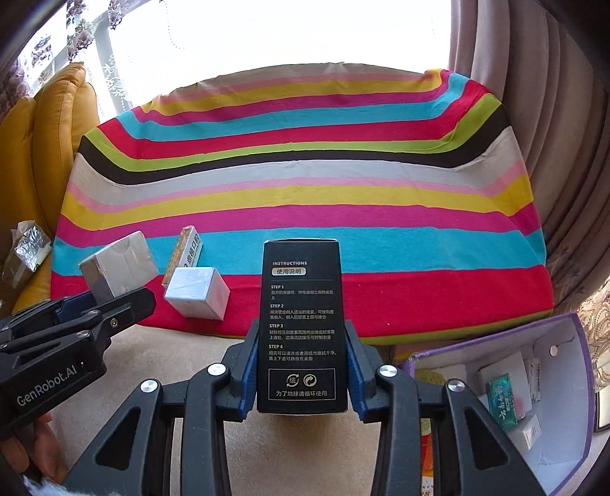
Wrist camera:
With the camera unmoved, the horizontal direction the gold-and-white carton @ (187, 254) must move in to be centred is right.
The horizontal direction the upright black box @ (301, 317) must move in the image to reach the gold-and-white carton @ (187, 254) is left.
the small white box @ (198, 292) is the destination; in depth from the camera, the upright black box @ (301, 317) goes farther
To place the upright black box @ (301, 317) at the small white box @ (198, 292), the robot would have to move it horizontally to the left in the image.
